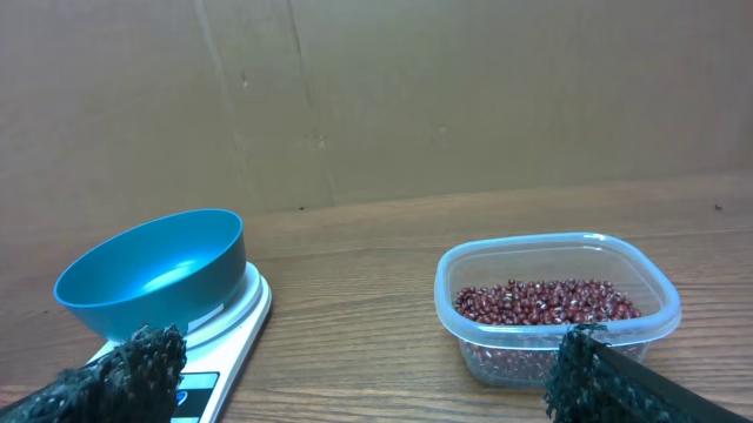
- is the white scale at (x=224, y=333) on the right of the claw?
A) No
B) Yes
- A
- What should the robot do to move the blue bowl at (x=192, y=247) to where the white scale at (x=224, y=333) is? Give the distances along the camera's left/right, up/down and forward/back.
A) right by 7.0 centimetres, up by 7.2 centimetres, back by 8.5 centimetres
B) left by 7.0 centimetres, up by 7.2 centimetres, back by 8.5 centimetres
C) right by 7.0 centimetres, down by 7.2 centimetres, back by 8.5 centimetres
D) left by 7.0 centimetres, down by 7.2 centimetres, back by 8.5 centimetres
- C
